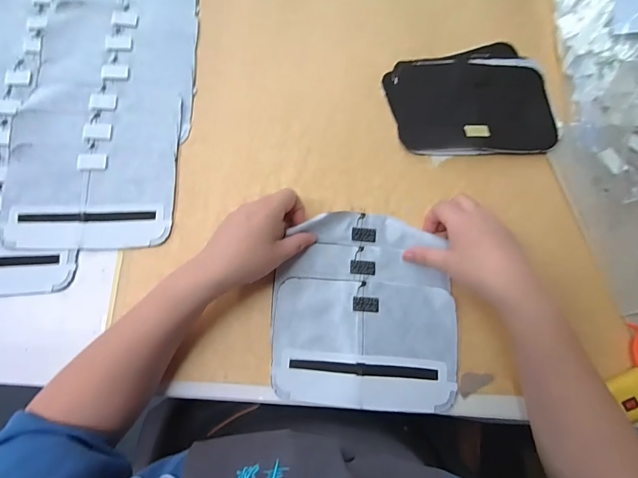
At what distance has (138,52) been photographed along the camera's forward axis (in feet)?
1.599

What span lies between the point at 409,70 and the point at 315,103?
135 mm

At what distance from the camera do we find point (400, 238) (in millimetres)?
435

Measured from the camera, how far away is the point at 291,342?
0.397 meters

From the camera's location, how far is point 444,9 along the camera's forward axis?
20.83 inches

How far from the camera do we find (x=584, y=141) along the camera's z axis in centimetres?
46.1

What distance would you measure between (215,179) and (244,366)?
221 millimetres

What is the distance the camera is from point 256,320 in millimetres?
401

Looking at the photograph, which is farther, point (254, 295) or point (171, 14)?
point (171, 14)

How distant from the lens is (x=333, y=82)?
1.604 feet

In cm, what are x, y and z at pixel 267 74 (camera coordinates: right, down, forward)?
(-7.0, -22.0, 49.1)

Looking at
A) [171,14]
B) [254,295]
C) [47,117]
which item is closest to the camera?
[254,295]

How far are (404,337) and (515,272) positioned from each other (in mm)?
131

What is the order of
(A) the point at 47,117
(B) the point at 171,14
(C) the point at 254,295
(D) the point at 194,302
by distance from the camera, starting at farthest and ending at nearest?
(B) the point at 171,14
(A) the point at 47,117
(C) the point at 254,295
(D) the point at 194,302

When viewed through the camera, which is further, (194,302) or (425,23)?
(425,23)

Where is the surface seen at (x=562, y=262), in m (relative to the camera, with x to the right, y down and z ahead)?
(0.280, 0.027, 0.435)

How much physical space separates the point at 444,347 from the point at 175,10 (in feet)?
1.859

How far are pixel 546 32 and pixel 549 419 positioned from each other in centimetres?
49.6

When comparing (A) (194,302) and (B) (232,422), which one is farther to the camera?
(B) (232,422)

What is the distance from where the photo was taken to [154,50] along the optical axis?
1.604 ft

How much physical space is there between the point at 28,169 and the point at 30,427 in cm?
29.7

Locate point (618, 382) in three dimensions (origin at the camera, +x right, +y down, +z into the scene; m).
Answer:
(0.312, 0.150, 0.396)

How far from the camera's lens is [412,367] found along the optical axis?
0.399 meters
